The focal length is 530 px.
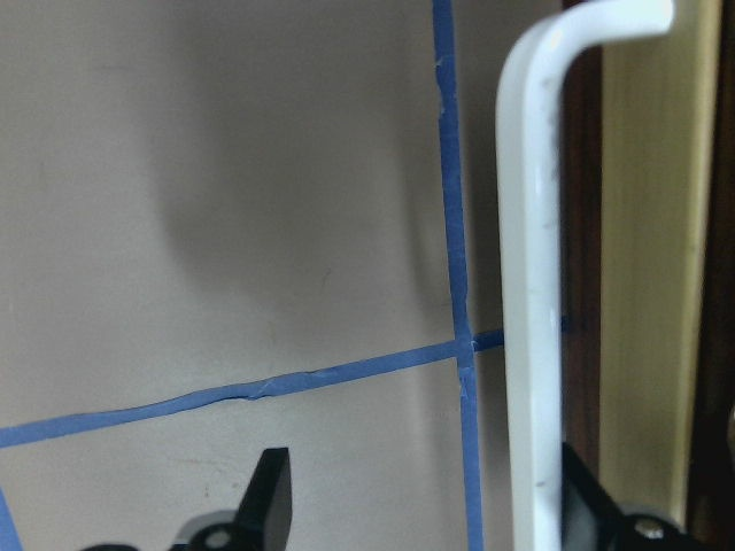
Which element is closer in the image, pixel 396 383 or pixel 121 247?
pixel 121 247

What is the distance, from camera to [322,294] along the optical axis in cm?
26.8

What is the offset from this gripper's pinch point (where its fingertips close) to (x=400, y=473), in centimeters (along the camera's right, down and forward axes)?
(0.5, 5.5, 14.5)

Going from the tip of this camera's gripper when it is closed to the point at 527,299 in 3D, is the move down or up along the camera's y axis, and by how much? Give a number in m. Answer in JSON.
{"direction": "up", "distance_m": 0.053}

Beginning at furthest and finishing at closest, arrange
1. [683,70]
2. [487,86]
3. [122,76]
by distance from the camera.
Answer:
[487,86], [122,76], [683,70]

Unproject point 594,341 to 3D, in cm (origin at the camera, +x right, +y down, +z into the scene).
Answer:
(8.1, 2.3, 19.3)

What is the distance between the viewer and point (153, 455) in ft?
0.881

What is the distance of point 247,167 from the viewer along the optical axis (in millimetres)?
244

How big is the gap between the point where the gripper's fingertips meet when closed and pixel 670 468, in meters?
0.069

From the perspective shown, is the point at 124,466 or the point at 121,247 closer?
the point at 121,247

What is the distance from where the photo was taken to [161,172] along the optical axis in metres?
0.236

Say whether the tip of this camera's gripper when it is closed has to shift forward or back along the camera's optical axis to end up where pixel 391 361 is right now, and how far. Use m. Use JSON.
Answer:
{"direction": "forward", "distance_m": 0.126}

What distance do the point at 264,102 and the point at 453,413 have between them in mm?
194

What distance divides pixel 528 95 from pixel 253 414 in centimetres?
21.7

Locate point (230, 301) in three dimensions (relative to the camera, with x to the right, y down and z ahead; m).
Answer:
(-0.068, 0.011, 0.258)

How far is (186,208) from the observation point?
243 millimetres

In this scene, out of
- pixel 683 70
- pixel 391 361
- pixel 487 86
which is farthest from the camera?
pixel 391 361

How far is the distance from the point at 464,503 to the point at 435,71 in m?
0.245

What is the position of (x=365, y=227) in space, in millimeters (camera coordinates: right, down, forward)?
(-2, -25, 265)

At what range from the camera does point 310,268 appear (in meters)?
0.263

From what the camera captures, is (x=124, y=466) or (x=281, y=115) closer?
(x=281, y=115)

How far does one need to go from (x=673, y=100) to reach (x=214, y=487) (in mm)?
267

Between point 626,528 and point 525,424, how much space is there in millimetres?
31

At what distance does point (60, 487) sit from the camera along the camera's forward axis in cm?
26.1

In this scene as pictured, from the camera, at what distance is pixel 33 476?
257mm

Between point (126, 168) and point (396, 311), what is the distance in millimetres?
145

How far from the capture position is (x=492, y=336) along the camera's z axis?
11.68 inches
